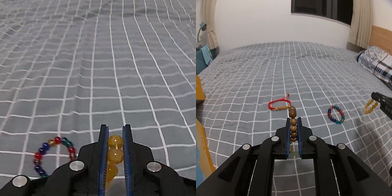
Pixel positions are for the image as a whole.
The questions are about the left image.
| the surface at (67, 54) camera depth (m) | 0.460 |
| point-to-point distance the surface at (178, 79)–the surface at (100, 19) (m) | 0.431 |
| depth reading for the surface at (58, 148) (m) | 0.241 |
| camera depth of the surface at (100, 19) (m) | 0.655 |
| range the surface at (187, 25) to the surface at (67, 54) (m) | 0.483 |
